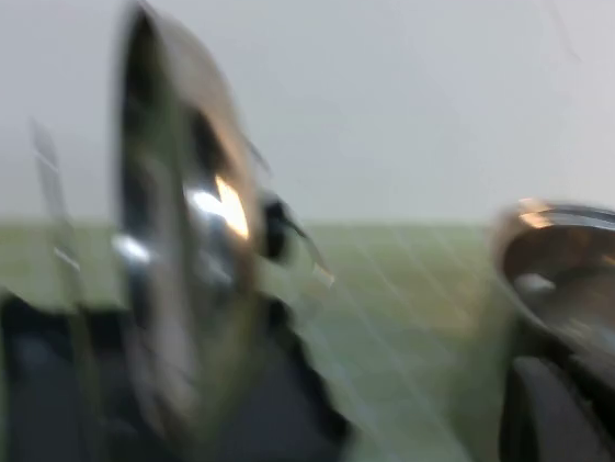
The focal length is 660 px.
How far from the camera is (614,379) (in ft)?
0.332

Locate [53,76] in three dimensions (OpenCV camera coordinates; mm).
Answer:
(-205, -124, 536)

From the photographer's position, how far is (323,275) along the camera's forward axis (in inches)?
25.35

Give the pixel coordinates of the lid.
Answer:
[173, 263]

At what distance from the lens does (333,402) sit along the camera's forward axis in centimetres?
49.3

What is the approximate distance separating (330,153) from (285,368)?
240mm

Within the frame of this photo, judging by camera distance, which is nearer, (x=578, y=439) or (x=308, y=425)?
(x=578, y=439)

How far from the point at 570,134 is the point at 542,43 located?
0.127 meters

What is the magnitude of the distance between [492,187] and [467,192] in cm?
3.2

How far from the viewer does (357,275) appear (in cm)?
65.5

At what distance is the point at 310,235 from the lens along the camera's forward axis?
0.711 meters

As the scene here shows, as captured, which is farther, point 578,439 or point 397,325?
point 397,325

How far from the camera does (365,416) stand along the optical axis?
1.596 ft

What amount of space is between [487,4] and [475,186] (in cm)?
20.0

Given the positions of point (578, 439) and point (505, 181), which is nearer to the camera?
point (578, 439)

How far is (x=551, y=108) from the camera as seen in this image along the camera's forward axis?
2.386 feet

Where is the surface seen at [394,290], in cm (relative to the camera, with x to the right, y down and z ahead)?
(8.4, 5.8, 64.5)

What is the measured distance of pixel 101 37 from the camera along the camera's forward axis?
53.1 centimetres
